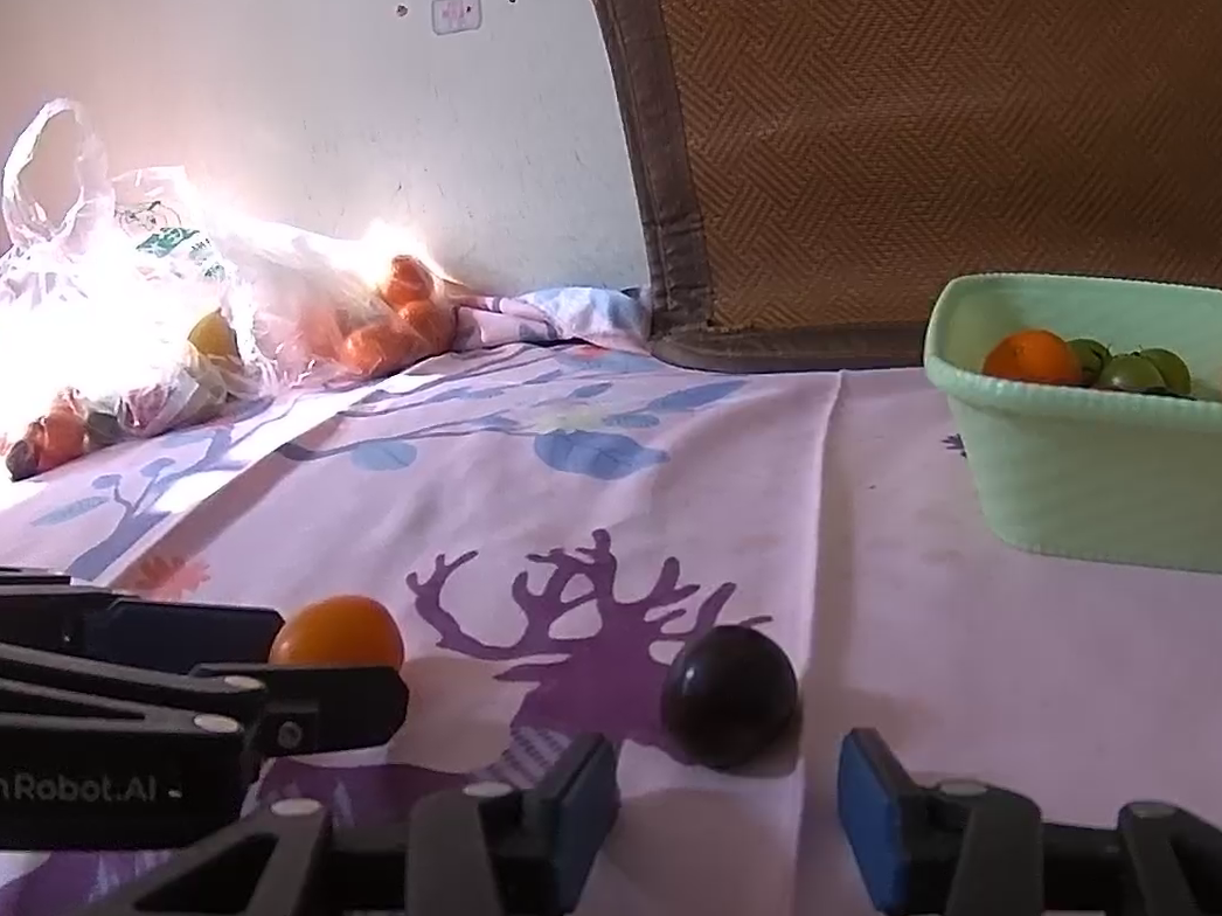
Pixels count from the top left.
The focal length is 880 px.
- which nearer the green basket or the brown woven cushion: The green basket
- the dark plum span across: 28 millimetres
